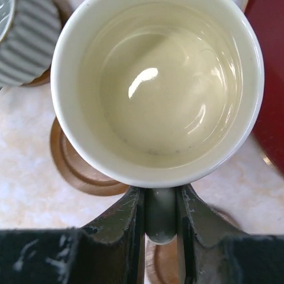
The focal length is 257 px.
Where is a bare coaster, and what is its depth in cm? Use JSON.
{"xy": [74, 169], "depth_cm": 26.3}
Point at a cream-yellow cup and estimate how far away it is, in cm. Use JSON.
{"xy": [156, 89], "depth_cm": 13.3}
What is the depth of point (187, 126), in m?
0.134
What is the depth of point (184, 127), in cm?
13.4
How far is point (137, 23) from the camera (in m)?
0.120
